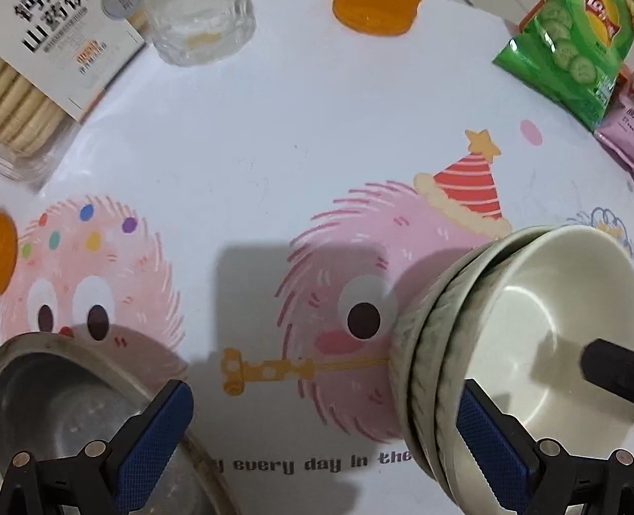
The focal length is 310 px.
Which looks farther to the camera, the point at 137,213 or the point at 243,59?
the point at 243,59

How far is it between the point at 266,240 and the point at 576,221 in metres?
0.24

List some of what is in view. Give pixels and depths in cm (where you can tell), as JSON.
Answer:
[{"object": "steel bowl", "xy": [68, 423], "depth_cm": 13.7}, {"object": "biscuit box", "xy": [12, 64]}, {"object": "cartoon-print tablecloth", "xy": [270, 140], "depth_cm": 17.6}, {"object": "glass", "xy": [204, 13]}]

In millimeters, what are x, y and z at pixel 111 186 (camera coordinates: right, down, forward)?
(-130, -49, 165)

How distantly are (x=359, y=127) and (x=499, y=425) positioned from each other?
0.17 m

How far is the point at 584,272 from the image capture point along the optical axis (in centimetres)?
10.8

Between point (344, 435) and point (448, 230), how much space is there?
0.443 ft

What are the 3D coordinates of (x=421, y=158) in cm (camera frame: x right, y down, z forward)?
(6.4, -6.4, 18.2)

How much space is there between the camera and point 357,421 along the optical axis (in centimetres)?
15.7

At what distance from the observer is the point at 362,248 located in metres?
0.17

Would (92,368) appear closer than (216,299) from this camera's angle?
Yes

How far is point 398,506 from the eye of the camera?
14.9cm

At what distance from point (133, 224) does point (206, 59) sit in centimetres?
12.6

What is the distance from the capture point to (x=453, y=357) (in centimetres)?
8.3

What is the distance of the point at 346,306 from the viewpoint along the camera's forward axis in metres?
0.17

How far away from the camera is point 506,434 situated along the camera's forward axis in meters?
0.07

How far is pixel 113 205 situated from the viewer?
6.45 inches
